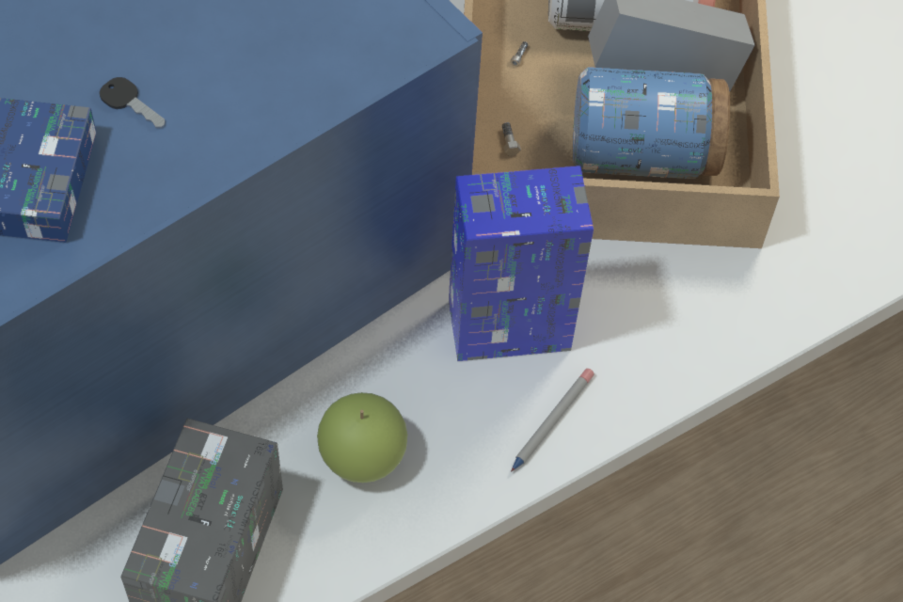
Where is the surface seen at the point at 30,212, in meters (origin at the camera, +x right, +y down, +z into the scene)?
(-0.259, -0.055, 1.036)

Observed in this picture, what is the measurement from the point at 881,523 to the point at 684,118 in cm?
88.6

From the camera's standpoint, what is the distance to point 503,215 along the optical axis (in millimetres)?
1207

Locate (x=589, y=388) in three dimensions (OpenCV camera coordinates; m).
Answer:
(0.109, 0.069, 1.333)

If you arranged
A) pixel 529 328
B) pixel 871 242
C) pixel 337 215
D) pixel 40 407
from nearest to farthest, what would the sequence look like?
1. pixel 40 407
2. pixel 337 215
3. pixel 529 328
4. pixel 871 242

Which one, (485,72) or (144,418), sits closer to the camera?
(144,418)

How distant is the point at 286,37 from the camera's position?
115.3 cm

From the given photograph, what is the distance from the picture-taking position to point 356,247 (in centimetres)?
125.2

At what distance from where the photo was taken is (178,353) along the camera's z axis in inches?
46.82

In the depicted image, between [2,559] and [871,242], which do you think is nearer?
[2,559]

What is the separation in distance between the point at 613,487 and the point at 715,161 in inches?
30.61

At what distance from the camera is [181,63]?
3.731 feet

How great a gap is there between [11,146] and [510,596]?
1.101m

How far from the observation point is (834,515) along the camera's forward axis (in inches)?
81.71

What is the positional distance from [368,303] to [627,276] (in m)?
0.221

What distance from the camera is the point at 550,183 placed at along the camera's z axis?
1.223m

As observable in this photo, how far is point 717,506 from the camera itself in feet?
6.814

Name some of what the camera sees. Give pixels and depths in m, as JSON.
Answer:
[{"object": "box", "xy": [518, 261], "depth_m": 1.228}, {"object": "bolt", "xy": [511, 143], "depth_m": 1.440}]
